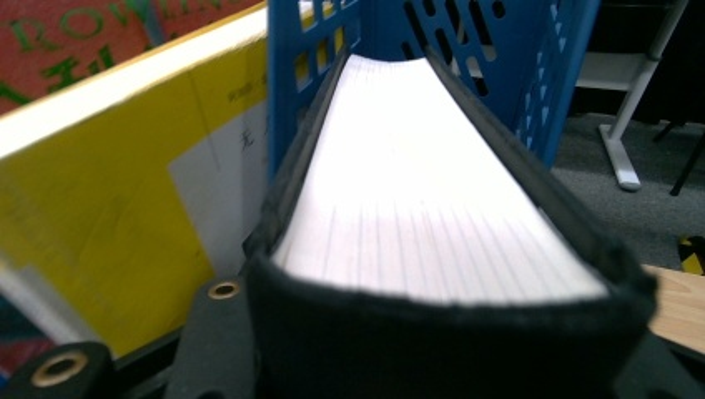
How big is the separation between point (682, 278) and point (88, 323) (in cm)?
41.6

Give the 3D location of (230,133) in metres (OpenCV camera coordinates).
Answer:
(-0.040, -0.022, 0.120)

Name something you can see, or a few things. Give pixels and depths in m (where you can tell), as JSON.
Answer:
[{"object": "black-covered book", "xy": [431, 200]}, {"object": "yellow book", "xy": [108, 206], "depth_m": 0.089}]

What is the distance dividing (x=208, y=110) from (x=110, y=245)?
0.046 m

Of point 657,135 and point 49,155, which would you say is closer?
point 49,155

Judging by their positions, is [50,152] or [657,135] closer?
[50,152]

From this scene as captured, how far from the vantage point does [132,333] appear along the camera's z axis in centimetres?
9.9

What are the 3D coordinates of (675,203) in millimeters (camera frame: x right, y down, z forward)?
(1208, 16, 1337)

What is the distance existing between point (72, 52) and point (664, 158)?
81.01 inches

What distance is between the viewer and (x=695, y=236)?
3.848 feet

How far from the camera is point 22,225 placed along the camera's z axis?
74 mm

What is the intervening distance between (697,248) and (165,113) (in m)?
1.550

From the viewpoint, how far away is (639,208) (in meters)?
1.323

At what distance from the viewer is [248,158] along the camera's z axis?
125 millimetres

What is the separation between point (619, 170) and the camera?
1441mm

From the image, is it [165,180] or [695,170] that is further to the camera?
[695,170]

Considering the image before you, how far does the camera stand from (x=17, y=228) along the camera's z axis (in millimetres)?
73

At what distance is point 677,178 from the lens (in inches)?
57.23
